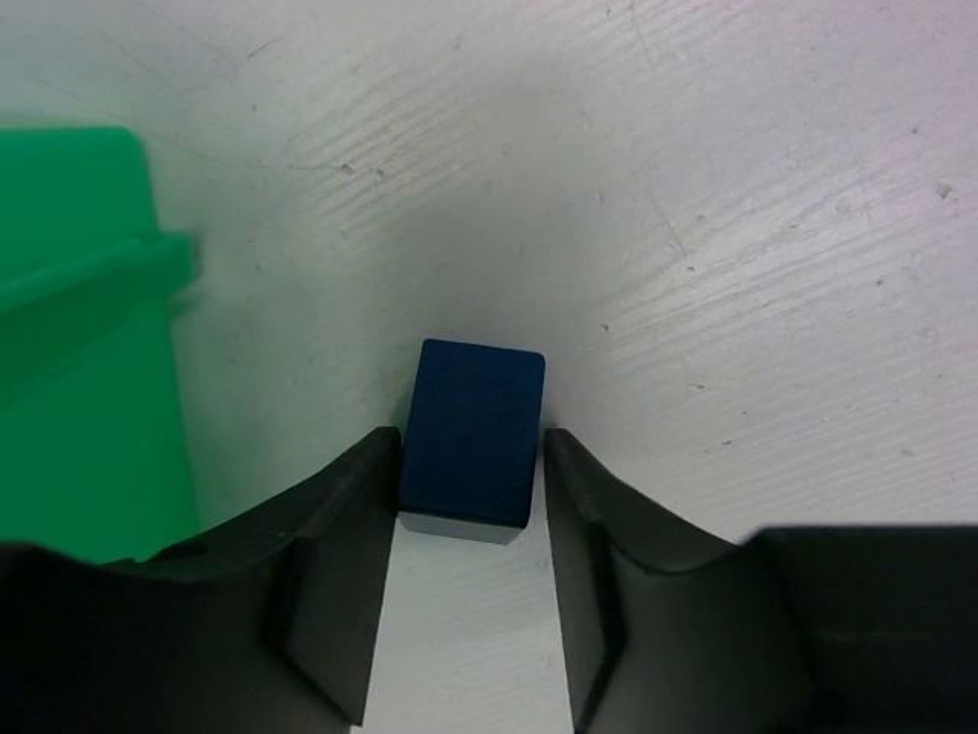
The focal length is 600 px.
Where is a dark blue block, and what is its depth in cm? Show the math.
Position in the image: (469, 442)
Endpoints: (407, 433), (535, 448)
Span in the image = sqrt((535 - 407)^2 + (448 - 433)^2) = 129 px
Actual span ≈ 2.9 cm
Distance = focal length * actual span / span in the image = 600 * 2.9 / 129 = 13.5 cm
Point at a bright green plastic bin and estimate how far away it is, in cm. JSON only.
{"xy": [97, 488], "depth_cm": 11.3}
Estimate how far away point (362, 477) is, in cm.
11.6
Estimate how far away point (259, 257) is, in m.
0.13
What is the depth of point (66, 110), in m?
0.12
